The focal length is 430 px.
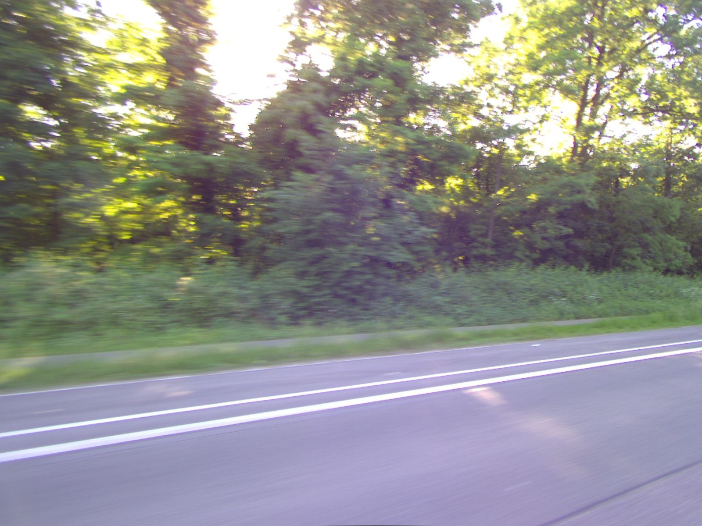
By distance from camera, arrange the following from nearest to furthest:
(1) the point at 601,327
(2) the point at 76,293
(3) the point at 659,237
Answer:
(2) the point at 76,293, (1) the point at 601,327, (3) the point at 659,237

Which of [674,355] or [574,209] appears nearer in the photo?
[674,355]

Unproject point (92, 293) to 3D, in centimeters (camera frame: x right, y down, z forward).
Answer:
(-649, 73, 1134)

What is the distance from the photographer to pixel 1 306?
33.7 ft

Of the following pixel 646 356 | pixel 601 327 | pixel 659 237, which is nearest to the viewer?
pixel 646 356

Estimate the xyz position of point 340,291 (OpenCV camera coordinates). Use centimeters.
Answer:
(-31, 85, 1356)

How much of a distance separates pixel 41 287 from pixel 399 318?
926 centimetres

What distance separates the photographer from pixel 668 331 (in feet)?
37.1

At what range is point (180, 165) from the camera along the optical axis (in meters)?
13.9

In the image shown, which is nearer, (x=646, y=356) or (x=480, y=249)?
(x=646, y=356)

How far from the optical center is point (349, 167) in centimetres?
1303

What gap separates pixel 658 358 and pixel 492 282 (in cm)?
983

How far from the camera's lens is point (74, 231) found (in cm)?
1504

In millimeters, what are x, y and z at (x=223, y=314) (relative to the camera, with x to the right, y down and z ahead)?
(-3445, 1342, 11979)

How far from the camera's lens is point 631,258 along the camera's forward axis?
83.5 ft

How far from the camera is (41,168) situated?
1432cm

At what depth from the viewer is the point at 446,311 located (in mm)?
14950

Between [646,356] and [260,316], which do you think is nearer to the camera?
[646,356]

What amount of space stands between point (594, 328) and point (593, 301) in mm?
7259

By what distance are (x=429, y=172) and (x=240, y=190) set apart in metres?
7.56

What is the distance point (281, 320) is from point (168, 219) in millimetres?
21582

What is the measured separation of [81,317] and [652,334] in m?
14.1

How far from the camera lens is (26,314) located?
33.3 feet
